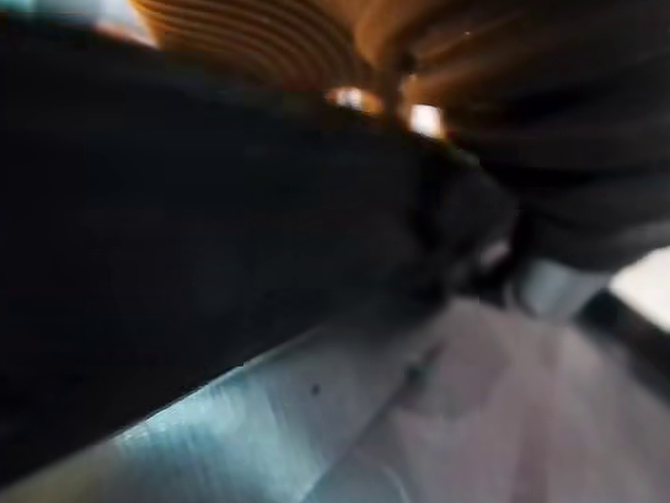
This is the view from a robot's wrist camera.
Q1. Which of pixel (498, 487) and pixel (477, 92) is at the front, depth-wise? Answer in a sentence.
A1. Comparing how far pixel (498, 487) and pixel (477, 92) are from the camera, the nearer is pixel (477, 92).

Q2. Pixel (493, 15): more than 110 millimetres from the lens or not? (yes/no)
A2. No.

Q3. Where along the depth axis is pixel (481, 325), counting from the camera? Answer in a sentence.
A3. The camera's distance to pixel (481, 325) comes out to 125 millimetres.

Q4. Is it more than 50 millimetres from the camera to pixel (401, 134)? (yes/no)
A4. Yes.

